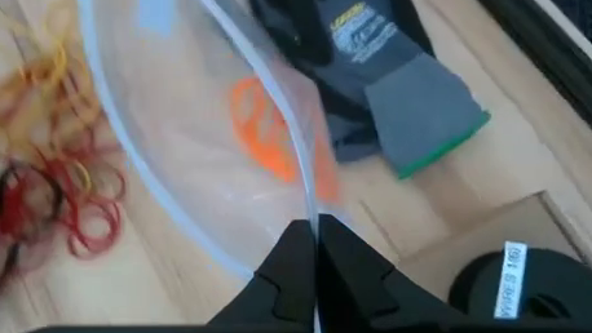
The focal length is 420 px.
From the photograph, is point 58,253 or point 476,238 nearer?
point 476,238

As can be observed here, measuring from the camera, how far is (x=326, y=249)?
0.273 ft

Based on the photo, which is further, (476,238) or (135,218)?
(135,218)

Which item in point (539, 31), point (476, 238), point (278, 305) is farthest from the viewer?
point (539, 31)

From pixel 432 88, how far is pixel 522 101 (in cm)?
7.5

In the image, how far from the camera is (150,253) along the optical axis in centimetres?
29.4

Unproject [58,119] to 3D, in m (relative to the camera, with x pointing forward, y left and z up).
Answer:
(0.320, 0.188, 0.037)

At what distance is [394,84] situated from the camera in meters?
0.296

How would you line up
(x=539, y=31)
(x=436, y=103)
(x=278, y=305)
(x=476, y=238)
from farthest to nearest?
(x=539, y=31)
(x=436, y=103)
(x=476, y=238)
(x=278, y=305)

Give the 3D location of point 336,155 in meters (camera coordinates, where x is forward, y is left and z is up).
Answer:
(0.295, -0.028, 0.008)

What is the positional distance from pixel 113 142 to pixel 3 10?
0.547ft

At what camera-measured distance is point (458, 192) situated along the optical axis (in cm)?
29.9

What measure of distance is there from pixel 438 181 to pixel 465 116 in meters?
0.048

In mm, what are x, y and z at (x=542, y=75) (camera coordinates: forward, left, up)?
(317, -181, 67)

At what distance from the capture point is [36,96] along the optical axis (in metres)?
0.324

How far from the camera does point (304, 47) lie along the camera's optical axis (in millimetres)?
316

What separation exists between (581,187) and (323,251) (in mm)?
285

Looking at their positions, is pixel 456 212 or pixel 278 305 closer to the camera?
pixel 278 305

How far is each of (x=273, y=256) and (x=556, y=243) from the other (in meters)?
0.219

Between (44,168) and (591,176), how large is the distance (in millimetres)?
396

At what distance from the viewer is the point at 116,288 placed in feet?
0.946

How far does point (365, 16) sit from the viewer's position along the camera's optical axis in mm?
316

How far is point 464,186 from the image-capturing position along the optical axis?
0.300m
